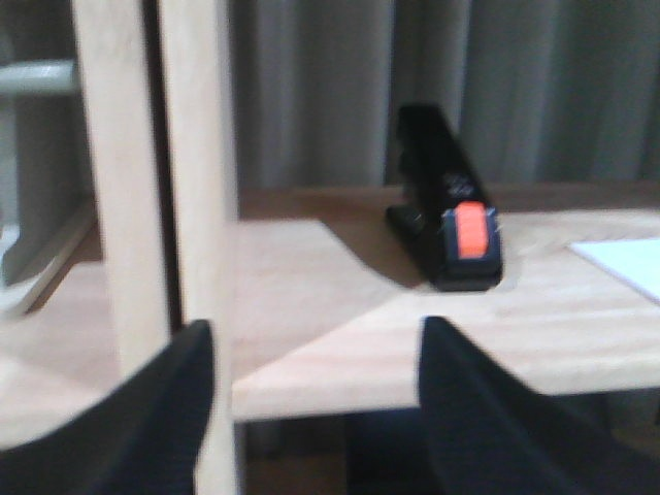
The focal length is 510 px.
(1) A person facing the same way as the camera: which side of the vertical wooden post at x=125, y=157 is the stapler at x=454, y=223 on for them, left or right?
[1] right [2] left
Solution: [1]
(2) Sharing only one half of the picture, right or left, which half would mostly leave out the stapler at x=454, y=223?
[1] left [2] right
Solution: [1]
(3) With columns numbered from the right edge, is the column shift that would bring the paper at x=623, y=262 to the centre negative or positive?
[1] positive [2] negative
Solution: [1]
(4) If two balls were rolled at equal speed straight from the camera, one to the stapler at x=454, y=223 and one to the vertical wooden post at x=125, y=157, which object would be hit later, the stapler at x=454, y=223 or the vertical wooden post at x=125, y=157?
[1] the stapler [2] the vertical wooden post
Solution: [1]
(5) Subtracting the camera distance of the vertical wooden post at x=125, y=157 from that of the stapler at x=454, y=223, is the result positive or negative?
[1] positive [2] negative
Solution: [1]
